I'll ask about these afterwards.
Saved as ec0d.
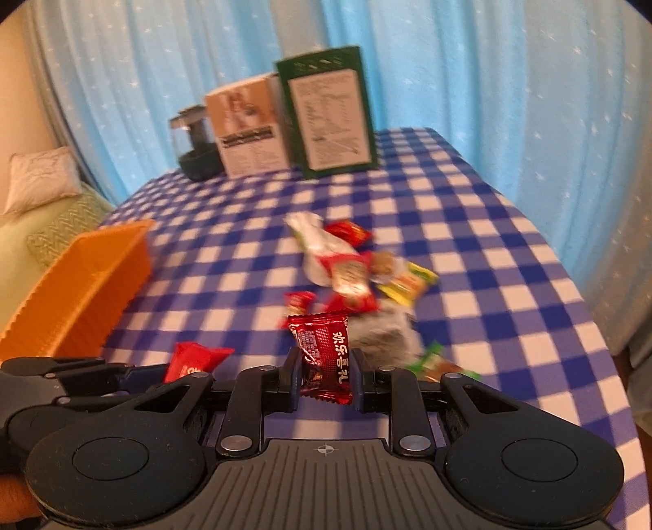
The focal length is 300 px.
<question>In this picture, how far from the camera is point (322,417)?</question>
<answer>19.1 cm.</answer>
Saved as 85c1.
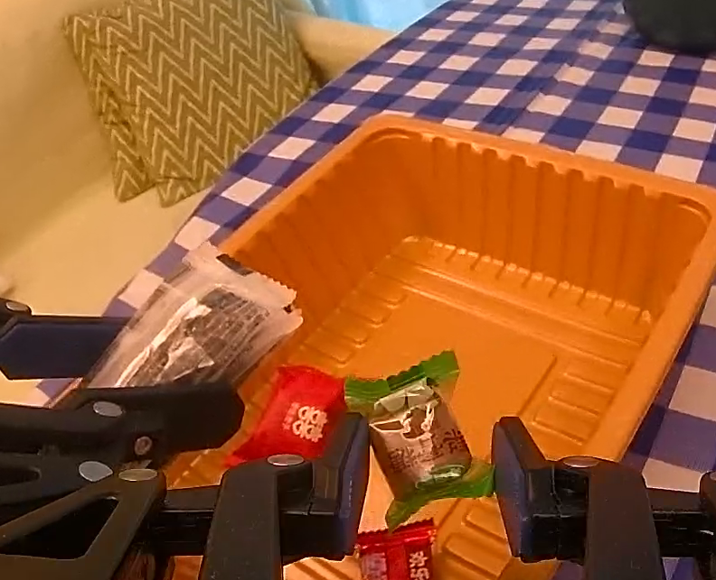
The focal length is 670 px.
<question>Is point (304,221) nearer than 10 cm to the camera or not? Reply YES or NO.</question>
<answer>NO.</answer>
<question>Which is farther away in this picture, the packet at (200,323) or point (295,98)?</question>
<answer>Point (295,98).</answer>
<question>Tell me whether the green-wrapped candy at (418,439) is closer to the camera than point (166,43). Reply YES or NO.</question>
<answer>YES.</answer>
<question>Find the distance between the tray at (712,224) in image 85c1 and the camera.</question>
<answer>25.9 cm.</answer>
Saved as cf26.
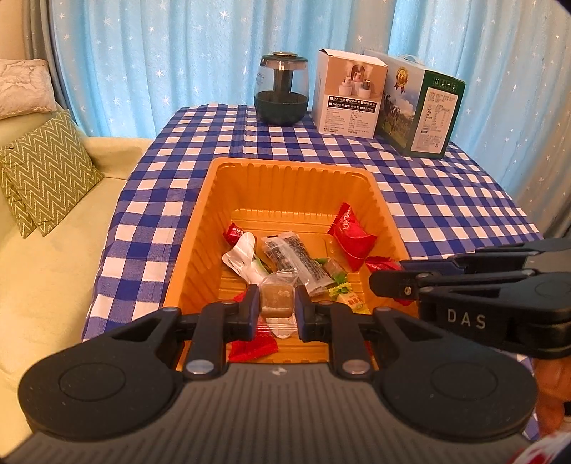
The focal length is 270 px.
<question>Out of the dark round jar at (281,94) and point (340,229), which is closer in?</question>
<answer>Point (340,229).</answer>
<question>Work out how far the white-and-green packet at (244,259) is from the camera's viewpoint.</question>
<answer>26.8 cm.</answer>
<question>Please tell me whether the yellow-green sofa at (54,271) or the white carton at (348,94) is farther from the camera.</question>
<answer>The yellow-green sofa.</answer>
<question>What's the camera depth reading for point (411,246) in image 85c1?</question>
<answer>39.3 cm.</answer>
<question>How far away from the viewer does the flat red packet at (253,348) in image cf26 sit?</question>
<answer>21.5 cm.</answer>
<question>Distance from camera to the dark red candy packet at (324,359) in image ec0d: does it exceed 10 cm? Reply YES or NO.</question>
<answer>YES.</answer>
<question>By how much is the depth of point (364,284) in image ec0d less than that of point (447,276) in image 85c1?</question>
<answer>12.2 cm.</answer>
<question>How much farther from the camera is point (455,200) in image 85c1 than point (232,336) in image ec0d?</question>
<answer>10.4 cm.</answer>
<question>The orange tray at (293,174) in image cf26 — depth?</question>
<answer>33.7 cm.</answer>
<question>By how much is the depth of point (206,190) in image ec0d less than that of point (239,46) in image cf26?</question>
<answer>14.7 cm.</answer>
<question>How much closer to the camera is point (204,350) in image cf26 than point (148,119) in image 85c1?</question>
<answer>107.2 cm.</answer>
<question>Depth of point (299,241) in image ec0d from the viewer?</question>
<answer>32.6 cm.</answer>
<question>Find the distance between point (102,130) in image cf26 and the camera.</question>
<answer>100.1 cm.</answer>
